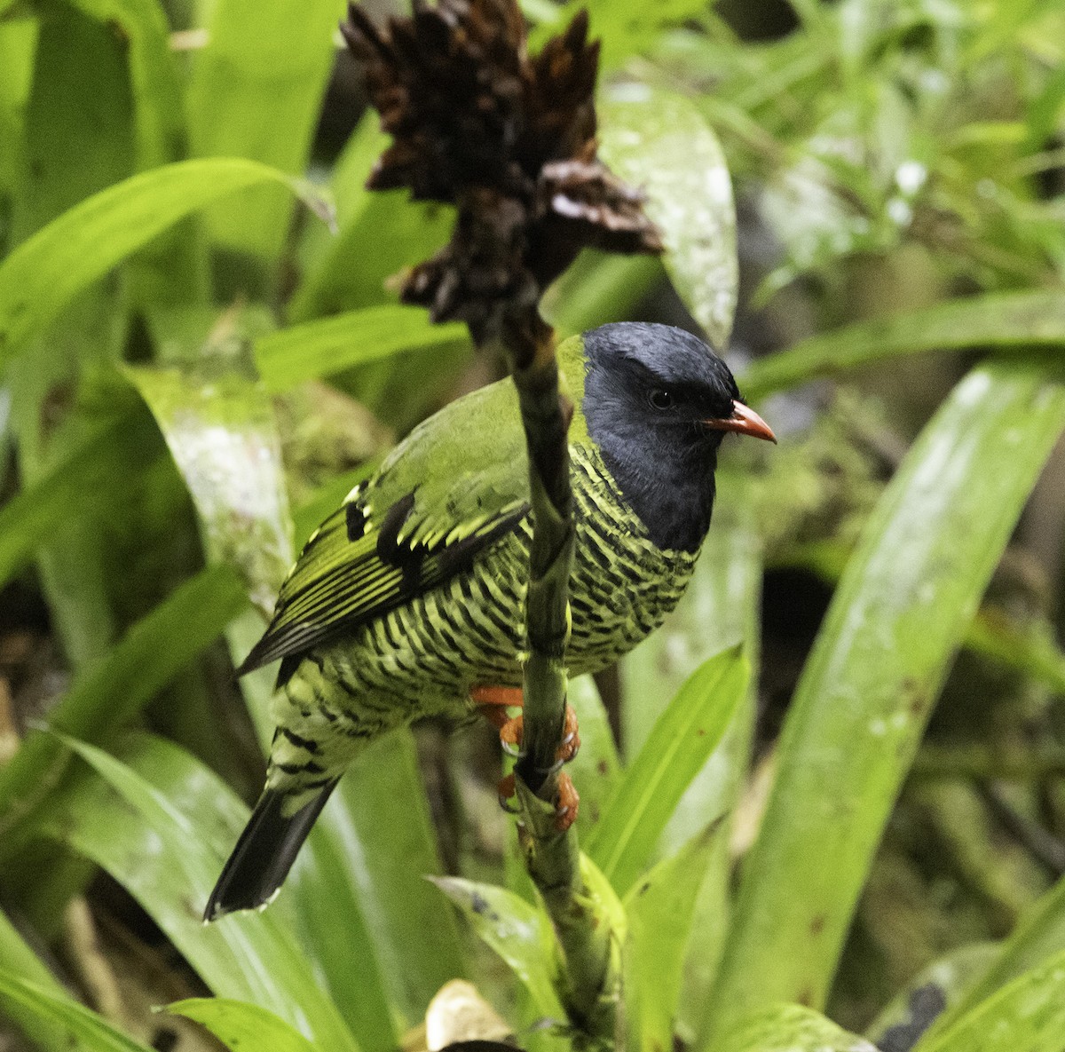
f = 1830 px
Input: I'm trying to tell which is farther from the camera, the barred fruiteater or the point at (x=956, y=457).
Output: the point at (x=956, y=457)
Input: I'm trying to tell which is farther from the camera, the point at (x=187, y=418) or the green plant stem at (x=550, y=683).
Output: the point at (x=187, y=418)
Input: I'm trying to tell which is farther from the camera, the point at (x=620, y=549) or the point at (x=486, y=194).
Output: the point at (x=620, y=549)
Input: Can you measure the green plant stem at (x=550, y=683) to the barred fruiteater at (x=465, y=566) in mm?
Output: 111 mm
